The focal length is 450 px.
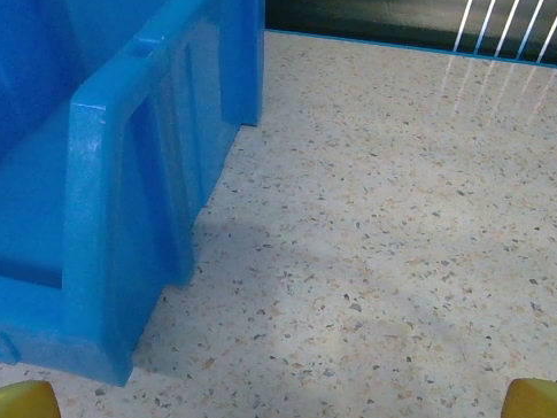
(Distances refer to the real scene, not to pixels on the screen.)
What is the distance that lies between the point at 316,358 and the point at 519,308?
0.325 ft

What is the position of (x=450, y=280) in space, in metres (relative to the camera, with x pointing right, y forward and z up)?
(0.083, 0.216, -0.035)

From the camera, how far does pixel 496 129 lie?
0.311m

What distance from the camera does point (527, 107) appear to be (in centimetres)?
33.2

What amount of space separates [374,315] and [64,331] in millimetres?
129

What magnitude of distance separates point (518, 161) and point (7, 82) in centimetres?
31.2

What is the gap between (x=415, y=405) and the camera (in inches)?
6.73

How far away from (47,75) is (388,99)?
23.5 cm

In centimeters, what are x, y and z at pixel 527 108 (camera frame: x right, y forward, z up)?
(18.1, 33.2, 7.3)

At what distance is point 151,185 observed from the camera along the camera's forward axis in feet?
0.515

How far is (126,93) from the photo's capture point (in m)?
0.121

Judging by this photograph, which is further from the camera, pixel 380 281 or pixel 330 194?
pixel 330 194

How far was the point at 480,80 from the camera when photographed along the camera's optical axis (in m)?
0.358

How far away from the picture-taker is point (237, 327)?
0.194 metres

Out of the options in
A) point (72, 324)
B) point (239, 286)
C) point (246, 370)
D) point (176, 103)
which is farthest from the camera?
point (239, 286)

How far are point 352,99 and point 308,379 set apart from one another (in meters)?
0.219

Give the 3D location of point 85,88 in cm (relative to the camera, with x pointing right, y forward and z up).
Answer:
(-5.0, 11.7, 3.1)

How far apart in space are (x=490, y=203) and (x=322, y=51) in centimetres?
20.3

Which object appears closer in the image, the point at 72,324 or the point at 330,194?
the point at 72,324

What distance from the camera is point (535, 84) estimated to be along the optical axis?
0.357m

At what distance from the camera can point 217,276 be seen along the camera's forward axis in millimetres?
214

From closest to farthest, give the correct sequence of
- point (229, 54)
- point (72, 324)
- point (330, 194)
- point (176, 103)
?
point (72, 324), point (176, 103), point (229, 54), point (330, 194)

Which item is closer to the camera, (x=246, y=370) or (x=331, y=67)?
(x=246, y=370)
